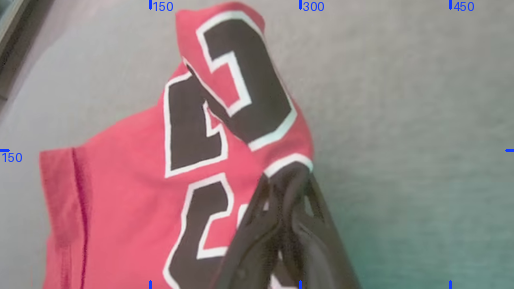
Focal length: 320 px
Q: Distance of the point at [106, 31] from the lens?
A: 415 millimeters
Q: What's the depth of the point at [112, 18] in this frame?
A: 426 millimeters
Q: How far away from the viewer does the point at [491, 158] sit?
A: 120 millimeters
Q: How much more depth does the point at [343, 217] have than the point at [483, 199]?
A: 29 millimeters
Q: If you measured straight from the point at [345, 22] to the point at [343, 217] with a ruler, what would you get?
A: 114 millimeters
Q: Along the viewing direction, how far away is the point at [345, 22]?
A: 187 millimeters
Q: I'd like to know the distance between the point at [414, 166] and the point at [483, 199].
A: 29 millimeters
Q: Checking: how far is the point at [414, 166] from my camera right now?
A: 135 millimeters
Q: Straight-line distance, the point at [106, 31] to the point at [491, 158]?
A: 434 millimeters
